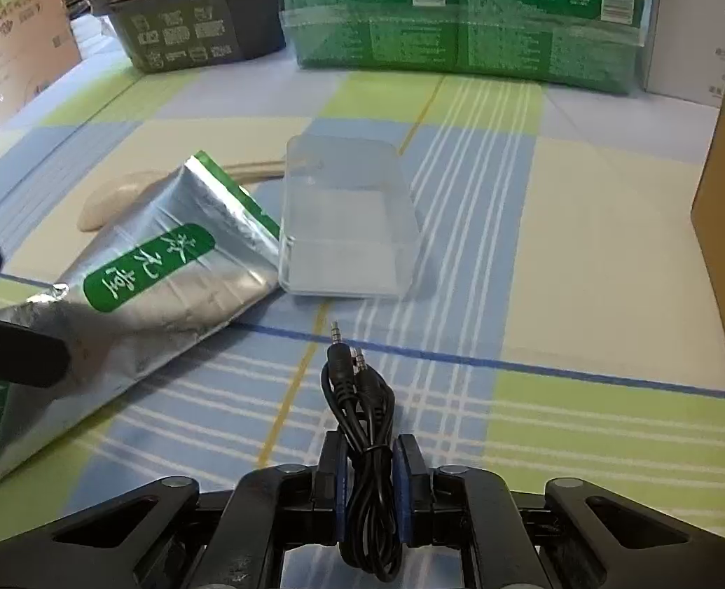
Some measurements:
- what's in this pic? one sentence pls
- A black gripper holds a bundled audio cable over a checked tablecloth, with a silver and green packet and a clear plastic container nearby.
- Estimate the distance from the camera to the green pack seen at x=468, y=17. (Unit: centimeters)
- The camera is 31.9 cm from the green pack seen at x=468, y=17.
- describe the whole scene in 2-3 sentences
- A table is covered with a checked cloth in blue, green, cream and white, with a gripper at the bottom holding a black cable with metal jack plugs. In the middle are a silver packet with a green label, a clear plastic container and a light wooden-looking utensil partly behind the packet. A dark tub, a large green package and some boxes sit around the back and sides.
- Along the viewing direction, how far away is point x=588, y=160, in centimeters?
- Around 27.5 cm.
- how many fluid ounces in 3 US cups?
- 3 US cups is 24 US fluid ounces.
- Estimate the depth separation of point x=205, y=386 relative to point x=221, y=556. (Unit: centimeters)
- Something like 13.4 cm.
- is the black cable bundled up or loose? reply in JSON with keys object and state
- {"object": "black cable", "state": "bundled"}
